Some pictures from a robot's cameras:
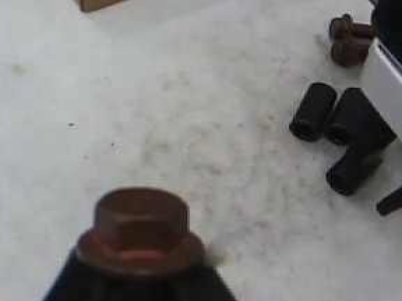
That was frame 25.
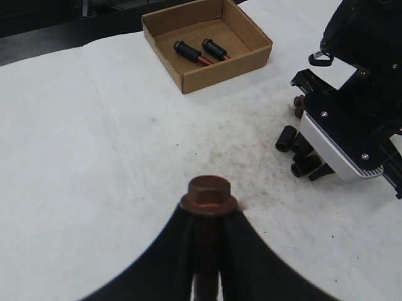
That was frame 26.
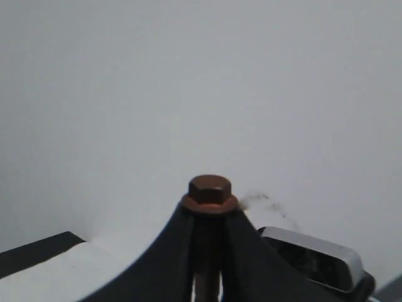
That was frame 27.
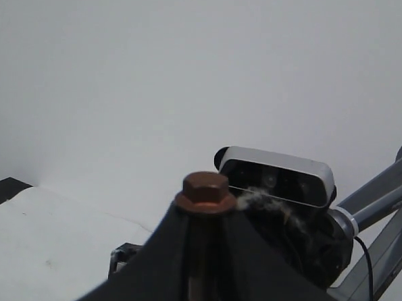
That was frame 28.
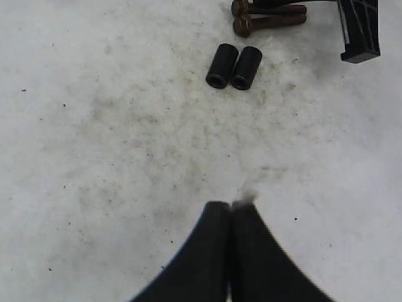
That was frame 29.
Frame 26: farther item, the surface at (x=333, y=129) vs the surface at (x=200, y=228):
The surface at (x=333, y=129).
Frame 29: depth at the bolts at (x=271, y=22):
35.2 cm.
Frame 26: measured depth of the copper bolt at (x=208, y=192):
10.5 cm.
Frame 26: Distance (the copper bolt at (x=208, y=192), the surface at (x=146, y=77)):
39.6 cm.
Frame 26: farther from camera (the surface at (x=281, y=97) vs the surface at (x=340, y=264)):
The surface at (x=281, y=97).
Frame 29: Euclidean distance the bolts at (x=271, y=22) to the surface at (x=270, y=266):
30.6 cm.
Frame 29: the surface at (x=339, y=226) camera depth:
31.0 cm.
